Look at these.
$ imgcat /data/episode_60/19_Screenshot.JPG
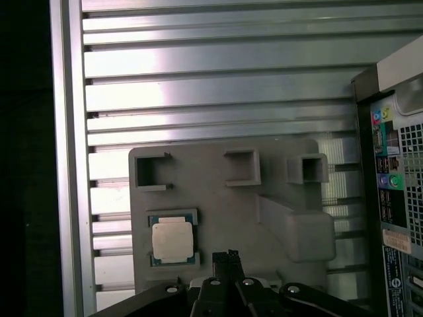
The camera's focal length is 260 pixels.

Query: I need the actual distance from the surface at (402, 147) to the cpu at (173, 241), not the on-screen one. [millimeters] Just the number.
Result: 248
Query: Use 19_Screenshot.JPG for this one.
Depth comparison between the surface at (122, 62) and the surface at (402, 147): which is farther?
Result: surface at (122, 62)
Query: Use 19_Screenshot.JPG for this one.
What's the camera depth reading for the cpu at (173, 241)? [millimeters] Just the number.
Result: 280
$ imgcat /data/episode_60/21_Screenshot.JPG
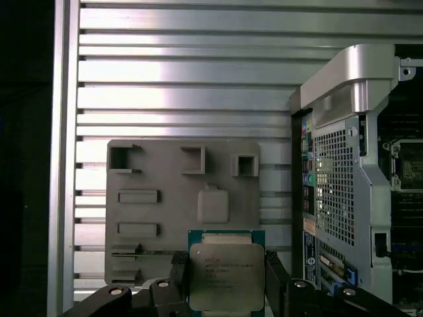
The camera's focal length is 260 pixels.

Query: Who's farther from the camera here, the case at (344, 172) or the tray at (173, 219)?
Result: tray
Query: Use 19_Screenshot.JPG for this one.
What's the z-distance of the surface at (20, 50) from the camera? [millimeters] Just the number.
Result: 1119
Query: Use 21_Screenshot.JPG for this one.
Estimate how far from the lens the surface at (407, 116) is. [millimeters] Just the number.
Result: 366
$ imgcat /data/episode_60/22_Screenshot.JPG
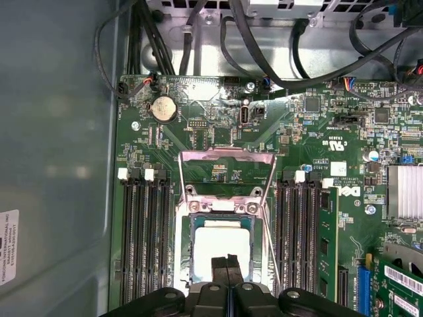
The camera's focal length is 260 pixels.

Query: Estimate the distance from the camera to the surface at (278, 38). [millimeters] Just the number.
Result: 234
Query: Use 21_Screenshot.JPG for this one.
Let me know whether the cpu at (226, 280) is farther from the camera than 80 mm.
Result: yes
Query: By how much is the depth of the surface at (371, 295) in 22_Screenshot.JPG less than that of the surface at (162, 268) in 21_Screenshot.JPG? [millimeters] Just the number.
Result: 172
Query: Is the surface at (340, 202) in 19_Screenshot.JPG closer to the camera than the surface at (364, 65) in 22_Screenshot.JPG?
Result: no
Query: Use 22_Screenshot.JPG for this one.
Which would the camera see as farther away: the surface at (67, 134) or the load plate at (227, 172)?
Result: load plate at (227, 172)
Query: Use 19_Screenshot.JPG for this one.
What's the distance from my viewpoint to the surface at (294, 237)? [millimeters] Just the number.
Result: 159
